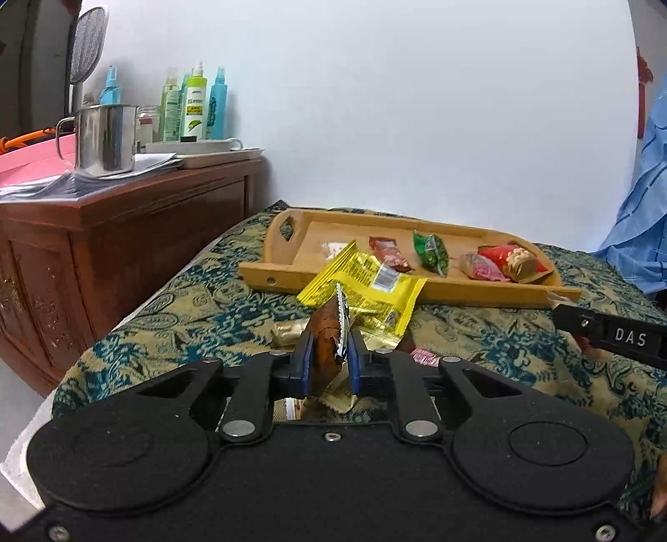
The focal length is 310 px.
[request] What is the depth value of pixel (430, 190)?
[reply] 67.3 centimeters
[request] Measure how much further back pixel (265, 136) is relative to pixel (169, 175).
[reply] 31.2 centimeters
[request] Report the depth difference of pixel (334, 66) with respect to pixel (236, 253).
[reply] 20.8 centimeters
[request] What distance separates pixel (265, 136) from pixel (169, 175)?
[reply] 36.6 centimeters
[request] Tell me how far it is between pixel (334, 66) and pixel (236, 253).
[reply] 49.3 centimeters
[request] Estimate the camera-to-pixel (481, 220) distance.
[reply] 67.7 centimeters
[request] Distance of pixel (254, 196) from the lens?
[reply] 73.2 centimeters
